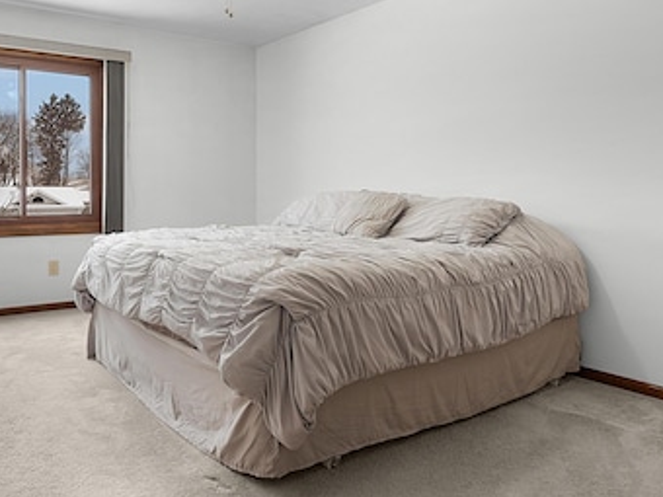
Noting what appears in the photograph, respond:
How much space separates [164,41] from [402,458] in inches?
169

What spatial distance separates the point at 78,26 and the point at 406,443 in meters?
4.18

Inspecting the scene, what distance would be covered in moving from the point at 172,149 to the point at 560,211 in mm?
3433

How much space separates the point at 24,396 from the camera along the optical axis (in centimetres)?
287

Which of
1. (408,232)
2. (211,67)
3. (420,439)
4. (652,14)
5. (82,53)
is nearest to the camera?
(420,439)

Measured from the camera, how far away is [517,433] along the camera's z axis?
8.72 feet

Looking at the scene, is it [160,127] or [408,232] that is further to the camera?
[160,127]

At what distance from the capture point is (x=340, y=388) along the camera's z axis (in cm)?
220

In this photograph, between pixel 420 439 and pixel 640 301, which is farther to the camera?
pixel 640 301

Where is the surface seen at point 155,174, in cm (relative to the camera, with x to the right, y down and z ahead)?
(-164, -69, 526)

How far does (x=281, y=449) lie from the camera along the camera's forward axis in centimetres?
211

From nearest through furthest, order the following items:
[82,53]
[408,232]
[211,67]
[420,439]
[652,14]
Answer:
[420,439]
[652,14]
[408,232]
[82,53]
[211,67]

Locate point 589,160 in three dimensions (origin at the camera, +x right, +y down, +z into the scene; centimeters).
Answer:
(140, -49, 333)

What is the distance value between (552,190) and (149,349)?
2.40 meters

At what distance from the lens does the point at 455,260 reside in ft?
8.88

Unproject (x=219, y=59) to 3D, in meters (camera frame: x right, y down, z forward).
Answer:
(-1.11, -1.86, 5.56)

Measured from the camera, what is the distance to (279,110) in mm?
5563

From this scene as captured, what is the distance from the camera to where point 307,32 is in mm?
5183

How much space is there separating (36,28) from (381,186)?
3.06m

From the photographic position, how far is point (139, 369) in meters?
2.92

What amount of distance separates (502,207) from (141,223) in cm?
323

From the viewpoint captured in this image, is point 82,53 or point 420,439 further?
point 82,53

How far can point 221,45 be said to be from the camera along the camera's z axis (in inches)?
219
